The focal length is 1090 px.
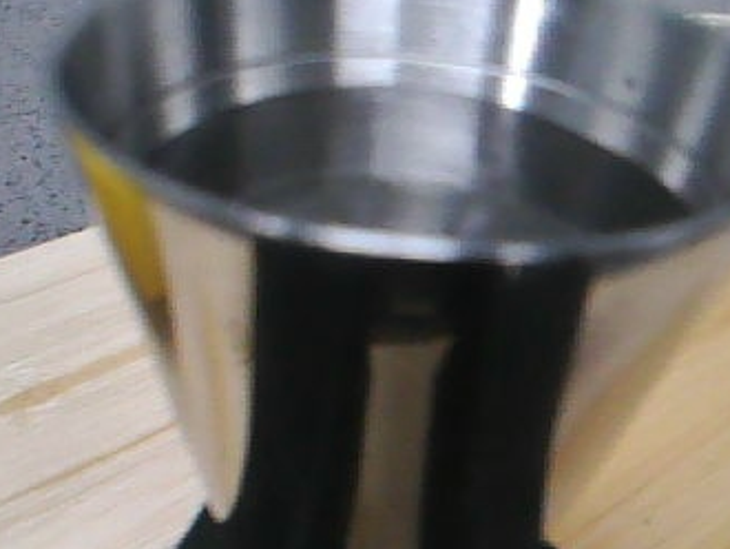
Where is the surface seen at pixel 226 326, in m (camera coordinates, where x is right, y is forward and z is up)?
(-0.008, 0.061, -0.003)

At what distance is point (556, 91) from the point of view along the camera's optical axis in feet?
0.33

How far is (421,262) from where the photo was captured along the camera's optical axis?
5.3 centimetres

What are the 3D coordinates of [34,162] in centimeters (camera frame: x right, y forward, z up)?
(-10.0, 33.1, 3.4)

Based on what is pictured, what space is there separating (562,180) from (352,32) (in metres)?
0.02

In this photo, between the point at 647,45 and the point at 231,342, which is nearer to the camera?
the point at 231,342

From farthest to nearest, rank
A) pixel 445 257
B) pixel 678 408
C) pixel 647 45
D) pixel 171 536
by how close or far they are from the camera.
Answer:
pixel 678 408 → pixel 171 536 → pixel 647 45 → pixel 445 257

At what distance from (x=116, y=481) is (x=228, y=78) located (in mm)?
125

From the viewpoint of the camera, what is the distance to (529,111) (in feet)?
0.34

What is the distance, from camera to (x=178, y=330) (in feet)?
0.22

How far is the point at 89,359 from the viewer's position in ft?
0.76

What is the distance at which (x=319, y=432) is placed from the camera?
6.4 centimetres

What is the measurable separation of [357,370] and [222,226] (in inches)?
0.43

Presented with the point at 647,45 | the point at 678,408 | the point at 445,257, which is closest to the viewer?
the point at 445,257

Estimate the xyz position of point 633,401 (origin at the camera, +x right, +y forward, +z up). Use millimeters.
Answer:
(17, 70, -8)

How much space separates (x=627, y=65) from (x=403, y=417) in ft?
0.16

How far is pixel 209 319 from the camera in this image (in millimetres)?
62

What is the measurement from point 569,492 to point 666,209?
29 millimetres

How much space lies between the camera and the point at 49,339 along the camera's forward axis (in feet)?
0.78

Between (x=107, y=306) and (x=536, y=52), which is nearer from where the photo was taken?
(x=536, y=52)

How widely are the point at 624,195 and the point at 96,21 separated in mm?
47

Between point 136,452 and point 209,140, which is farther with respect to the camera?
point 136,452

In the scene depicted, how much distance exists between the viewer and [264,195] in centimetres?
9.7
